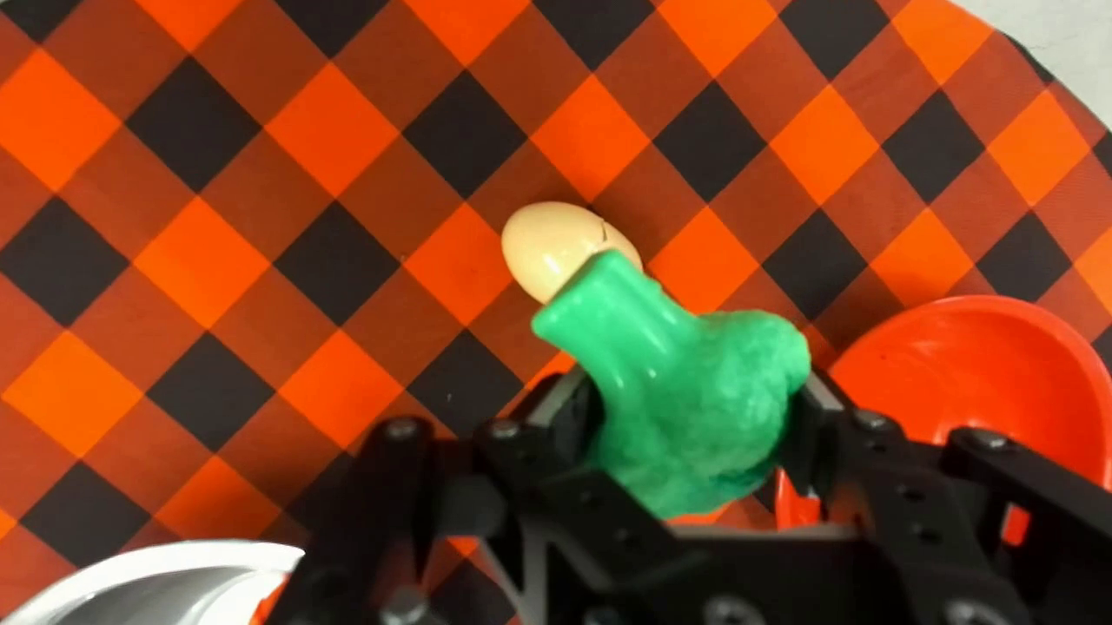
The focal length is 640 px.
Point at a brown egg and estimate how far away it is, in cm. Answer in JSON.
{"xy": [553, 233], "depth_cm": 25.8}
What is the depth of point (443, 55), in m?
0.279
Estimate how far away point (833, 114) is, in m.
0.304
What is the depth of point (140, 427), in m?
0.288
